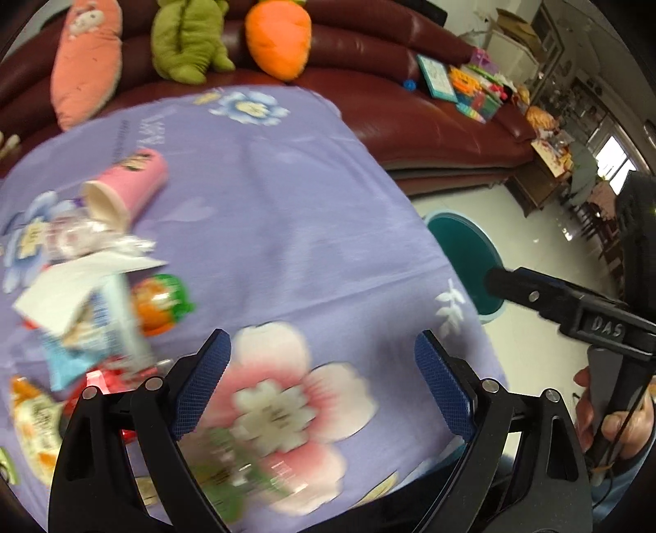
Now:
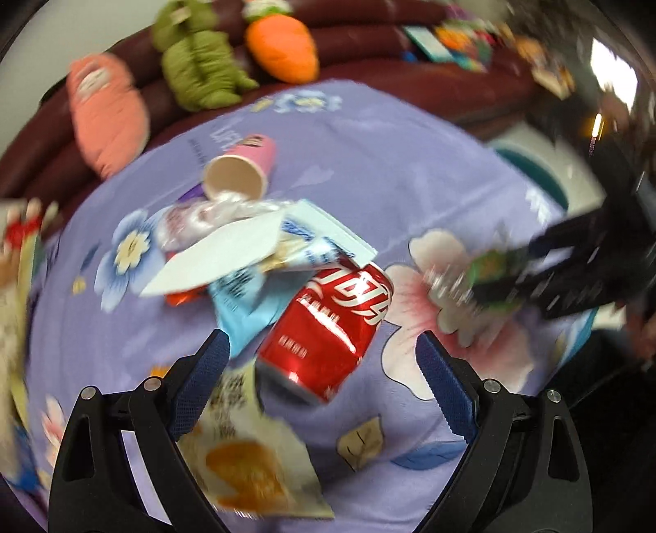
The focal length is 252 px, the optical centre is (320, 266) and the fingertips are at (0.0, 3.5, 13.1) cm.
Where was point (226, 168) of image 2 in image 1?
[95, 193]
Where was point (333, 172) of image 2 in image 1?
[213, 211]
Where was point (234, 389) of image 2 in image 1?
[45, 421]
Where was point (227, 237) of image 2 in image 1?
[58, 288]
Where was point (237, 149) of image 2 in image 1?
[113, 171]
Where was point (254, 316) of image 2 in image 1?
[75, 363]
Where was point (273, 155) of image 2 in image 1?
[159, 176]
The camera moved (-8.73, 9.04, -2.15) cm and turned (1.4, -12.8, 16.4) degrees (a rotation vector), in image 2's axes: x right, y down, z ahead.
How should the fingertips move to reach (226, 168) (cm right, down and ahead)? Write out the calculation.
Same point in image 1: (95, 193)
Lens distortion: too large to triangulate
Depth by eye ≈ 22.7 cm
Right of the camera ≈ -9.4 cm
Down from the camera ≈ -9.9 cm
Offset = (right, down, depth) − fingertips = (-9.4, -9.9, 22.7) − (0.0, 3.5, 13.1) = (-9.4, -13.4, 9.6) cm
Between the fingers? no
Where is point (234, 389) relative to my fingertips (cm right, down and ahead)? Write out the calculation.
Same point in image 1: (45, 421)
Lens distortion: too large to triangulate
Depth by eye ≈ 11.4 cm
Right of the camera ≈ -4.5 cm
Down from the camera ≈ 6.3 cm
Offset = (right, down, depth) − fingertips = (-4.5, 6.3, 11.4) − (0.0, 3.5, 13.1) = (-4.5, 2.8, -1.7) cm
Between the fingers? no
